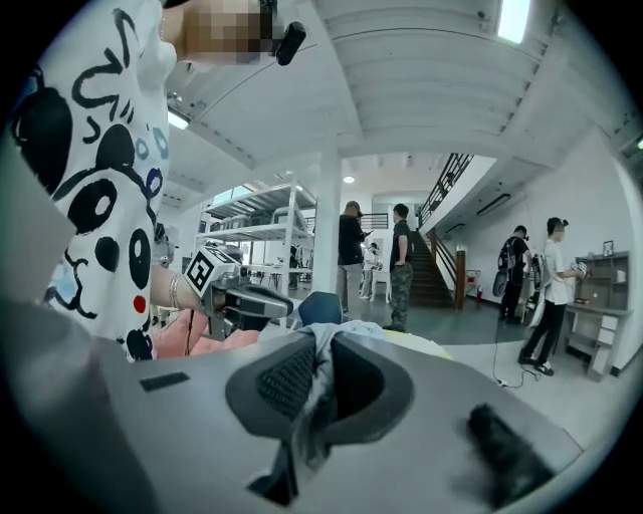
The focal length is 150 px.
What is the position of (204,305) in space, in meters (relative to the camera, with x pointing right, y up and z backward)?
(-0.208, -0.085, -0.213)

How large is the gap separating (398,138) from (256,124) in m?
1.903

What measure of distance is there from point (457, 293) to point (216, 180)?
20.036ft

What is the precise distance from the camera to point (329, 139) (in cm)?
182.9

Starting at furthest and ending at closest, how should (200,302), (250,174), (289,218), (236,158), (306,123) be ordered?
(250,174) > (236,158) > (306,123) > (289,218) > (200,302)

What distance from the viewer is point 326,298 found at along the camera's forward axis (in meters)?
1.449

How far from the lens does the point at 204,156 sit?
2.051 m

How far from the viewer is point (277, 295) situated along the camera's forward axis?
0.845ft

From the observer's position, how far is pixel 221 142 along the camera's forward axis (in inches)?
67.76

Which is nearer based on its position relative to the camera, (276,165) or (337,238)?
(337,238)

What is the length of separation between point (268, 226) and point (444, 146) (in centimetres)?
235.2

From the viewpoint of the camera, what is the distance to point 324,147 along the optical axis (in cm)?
184.7

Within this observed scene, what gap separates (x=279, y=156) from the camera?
221.3 cm

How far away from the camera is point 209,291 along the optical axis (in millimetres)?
210

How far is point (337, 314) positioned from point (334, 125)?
232.0 cm

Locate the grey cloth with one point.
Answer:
(318,387)

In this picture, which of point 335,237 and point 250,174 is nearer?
point 335,237

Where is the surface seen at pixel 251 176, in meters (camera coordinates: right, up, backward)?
(-1.399, 1.529, -2.521)
